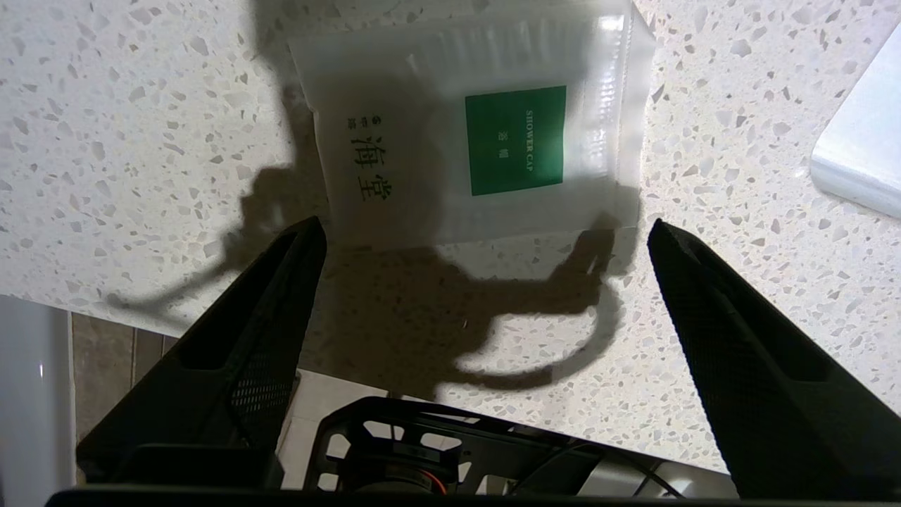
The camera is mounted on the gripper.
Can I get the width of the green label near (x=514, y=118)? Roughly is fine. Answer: Just about 3 centimeters.
